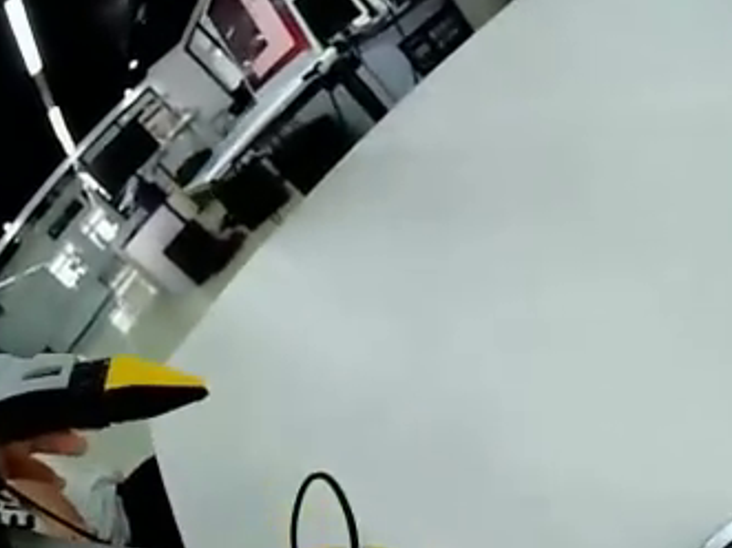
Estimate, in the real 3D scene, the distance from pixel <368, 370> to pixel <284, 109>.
approx 0.483 m
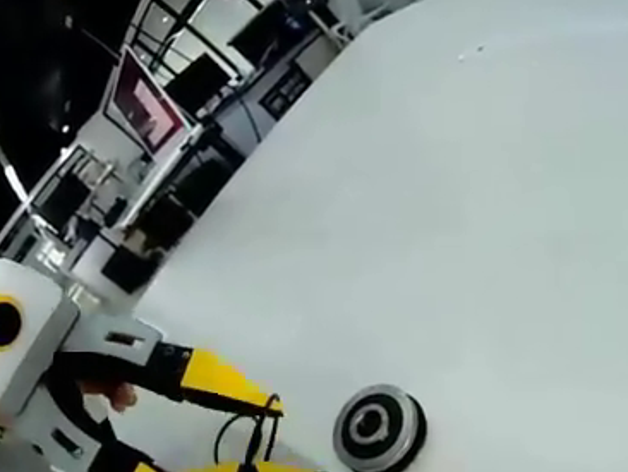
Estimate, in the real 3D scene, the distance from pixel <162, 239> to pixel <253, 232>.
approx 3.403 m
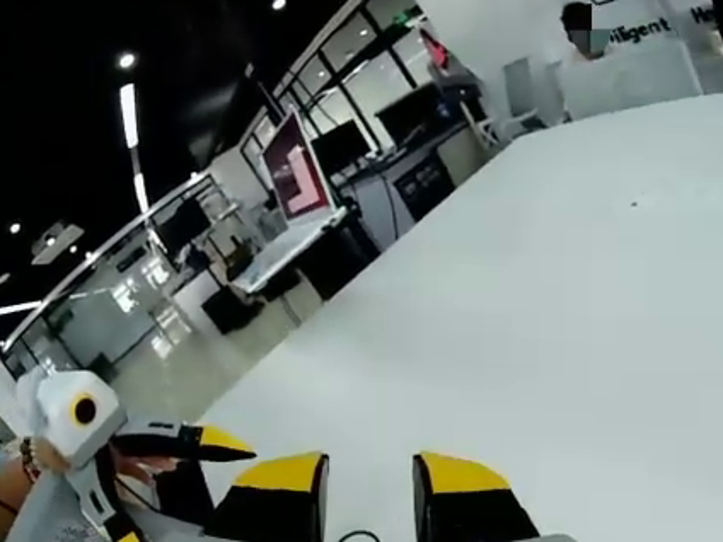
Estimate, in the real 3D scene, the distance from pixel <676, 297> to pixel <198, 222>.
approx 3.844 m
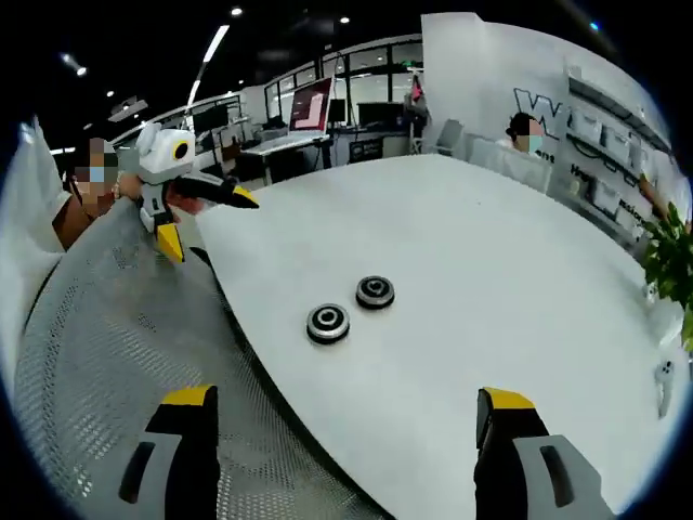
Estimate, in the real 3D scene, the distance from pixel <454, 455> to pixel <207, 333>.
approx 0.267 m
